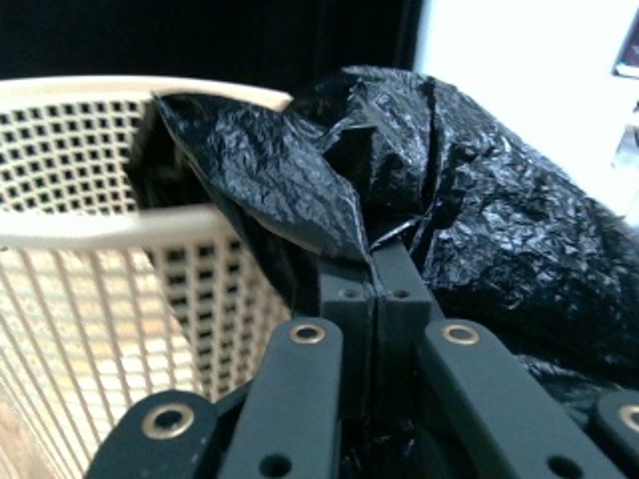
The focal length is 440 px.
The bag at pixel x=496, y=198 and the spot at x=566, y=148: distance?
About 68.7 in
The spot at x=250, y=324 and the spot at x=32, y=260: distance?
About 3.6 in
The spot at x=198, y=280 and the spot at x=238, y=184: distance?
About 2.7 in
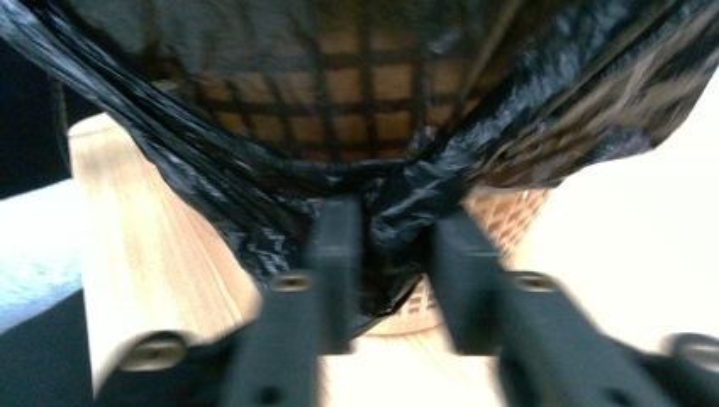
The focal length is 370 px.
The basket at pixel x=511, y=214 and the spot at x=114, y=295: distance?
About 10.5 in
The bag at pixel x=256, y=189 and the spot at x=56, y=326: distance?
About 14.1 in
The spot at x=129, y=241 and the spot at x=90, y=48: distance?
About 10.3 in
